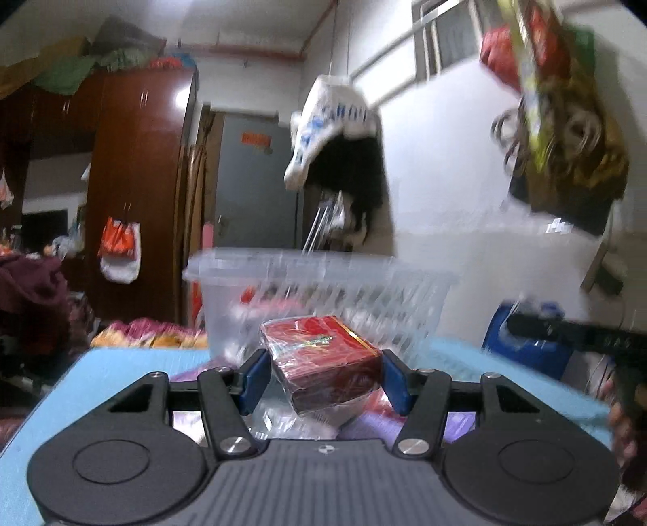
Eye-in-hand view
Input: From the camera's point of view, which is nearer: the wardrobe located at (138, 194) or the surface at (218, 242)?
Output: The wardrobe located at (138, 194).
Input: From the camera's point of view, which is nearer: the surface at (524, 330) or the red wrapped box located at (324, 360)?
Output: The red wrapped box located at (324, 360).
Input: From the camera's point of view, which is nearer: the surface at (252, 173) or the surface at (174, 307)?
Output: The surface at (174, 307).
